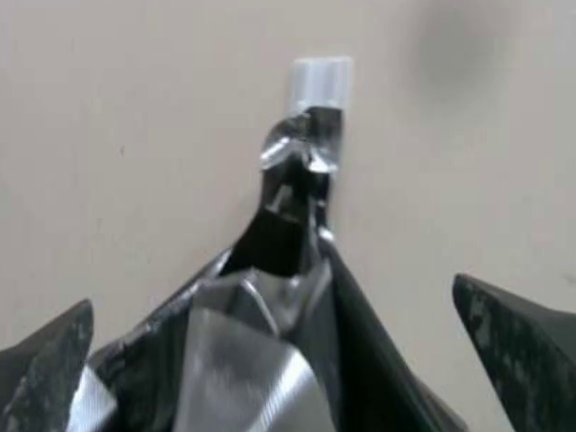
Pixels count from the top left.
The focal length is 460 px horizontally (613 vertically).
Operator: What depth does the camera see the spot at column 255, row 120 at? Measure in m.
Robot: 0.377 meters
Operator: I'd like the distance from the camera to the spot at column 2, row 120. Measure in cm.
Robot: 46.3 centimeters
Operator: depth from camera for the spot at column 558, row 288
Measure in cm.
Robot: 29.5 centimeters
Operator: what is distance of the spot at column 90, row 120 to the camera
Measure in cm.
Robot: 42.6 centimeters
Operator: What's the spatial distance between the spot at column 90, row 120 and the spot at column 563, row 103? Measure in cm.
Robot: 38.2 centimeters
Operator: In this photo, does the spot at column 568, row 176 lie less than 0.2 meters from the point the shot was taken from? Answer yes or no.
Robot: no
